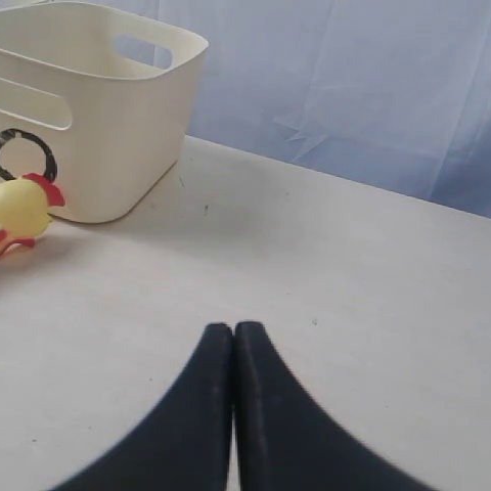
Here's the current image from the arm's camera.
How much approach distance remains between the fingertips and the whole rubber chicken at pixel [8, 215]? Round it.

0.26 metres.

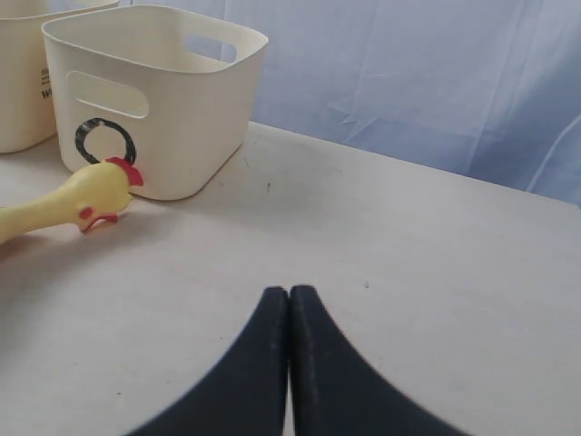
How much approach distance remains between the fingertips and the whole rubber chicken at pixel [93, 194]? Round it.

0.26 metres.

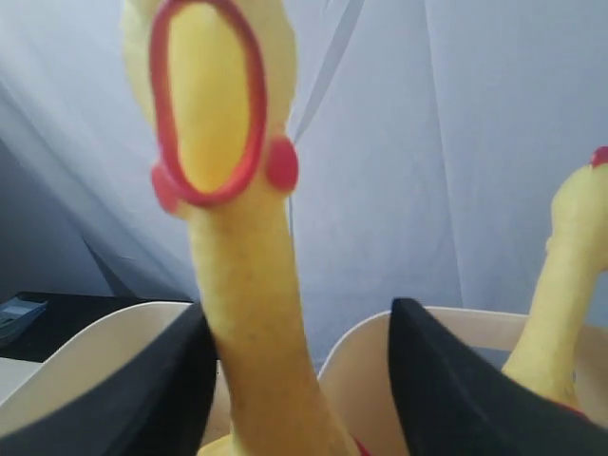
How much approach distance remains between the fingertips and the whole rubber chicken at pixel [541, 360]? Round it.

0.08 metres.

